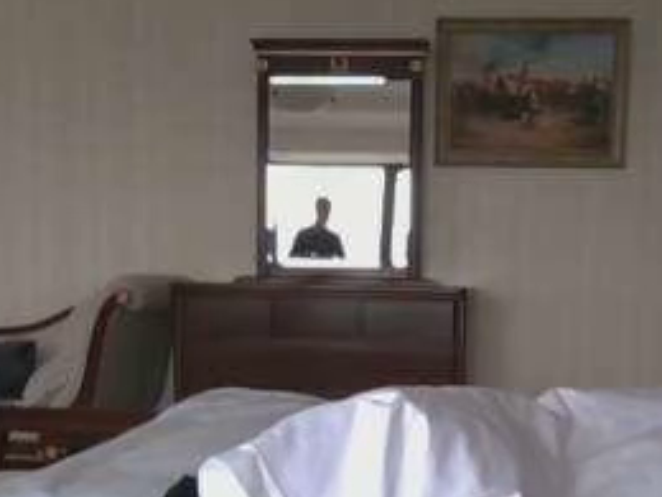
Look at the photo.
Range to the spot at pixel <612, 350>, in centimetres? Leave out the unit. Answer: 420.7
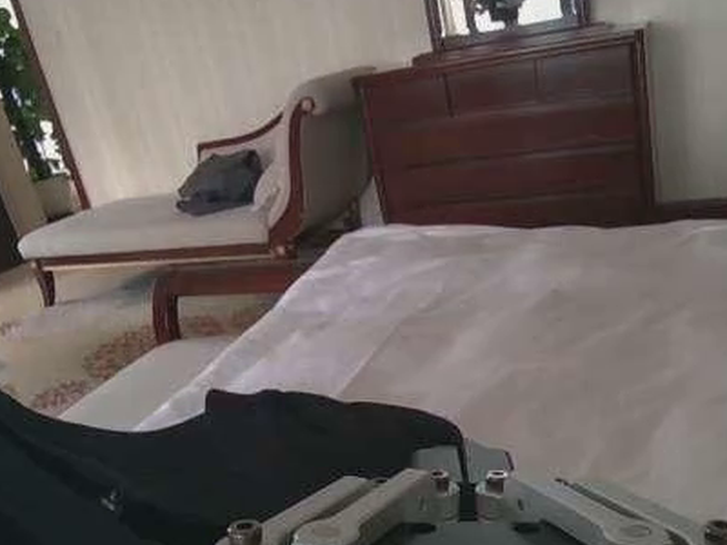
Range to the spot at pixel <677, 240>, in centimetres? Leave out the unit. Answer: 119.6
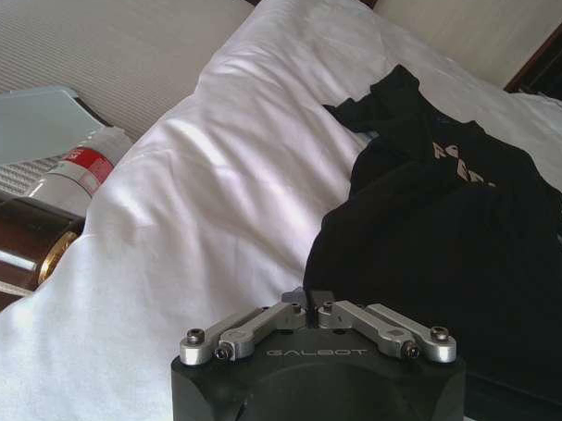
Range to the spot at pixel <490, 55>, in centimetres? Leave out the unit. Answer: 335.6
